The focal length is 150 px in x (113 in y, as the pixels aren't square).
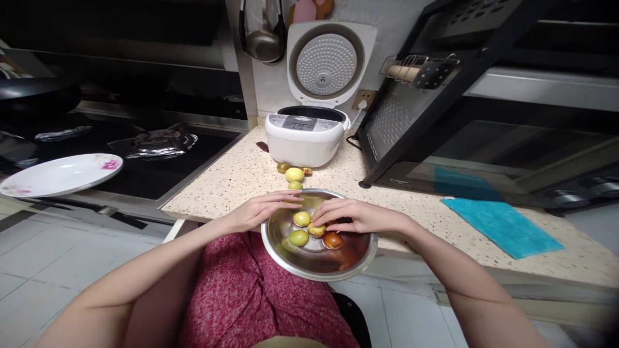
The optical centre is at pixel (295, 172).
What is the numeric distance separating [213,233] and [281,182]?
21.8cm

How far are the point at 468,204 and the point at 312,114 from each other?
0.558 meters

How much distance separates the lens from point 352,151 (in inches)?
23.51

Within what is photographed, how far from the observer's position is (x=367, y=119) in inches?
23.43

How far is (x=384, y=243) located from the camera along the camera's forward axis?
0.305m

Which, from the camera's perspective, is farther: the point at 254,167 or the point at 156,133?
the point at 156,133

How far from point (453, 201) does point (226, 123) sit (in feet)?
3.169

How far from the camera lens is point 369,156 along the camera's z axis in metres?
0.478

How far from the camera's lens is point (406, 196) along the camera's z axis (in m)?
0.423

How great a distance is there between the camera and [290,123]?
364 mm

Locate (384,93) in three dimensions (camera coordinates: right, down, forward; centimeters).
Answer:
(29.3, -34.6, 50.1)

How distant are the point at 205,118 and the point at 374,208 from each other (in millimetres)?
920

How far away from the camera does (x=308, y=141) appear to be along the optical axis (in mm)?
371

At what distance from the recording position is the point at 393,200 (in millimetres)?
404

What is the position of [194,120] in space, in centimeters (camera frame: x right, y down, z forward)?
(-51.7, -35.6, 77.2)

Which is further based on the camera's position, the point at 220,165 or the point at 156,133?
the point at 156,133

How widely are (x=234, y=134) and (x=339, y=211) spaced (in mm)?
825

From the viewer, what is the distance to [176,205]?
347 mm

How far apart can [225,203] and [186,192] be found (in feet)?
0.377

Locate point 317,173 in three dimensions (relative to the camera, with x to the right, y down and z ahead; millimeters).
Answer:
(67, 3, 470)
